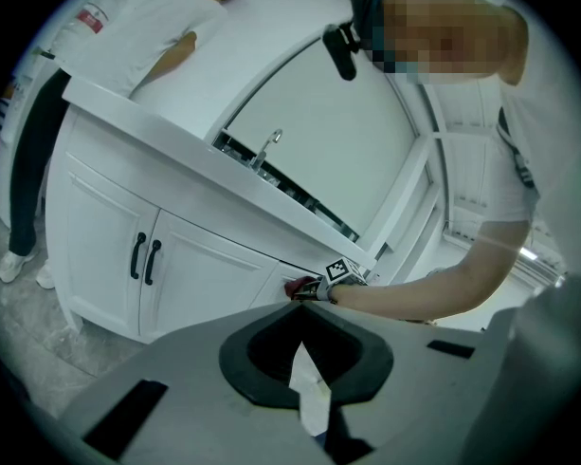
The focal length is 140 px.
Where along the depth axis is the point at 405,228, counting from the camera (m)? 1.89 meters
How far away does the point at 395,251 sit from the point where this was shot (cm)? 197 centimeters
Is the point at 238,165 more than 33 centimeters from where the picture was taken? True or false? false
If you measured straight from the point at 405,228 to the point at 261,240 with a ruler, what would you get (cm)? 245 centimeters
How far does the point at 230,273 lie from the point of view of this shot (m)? 0.32 meters
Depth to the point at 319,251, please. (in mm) 407 millimeters
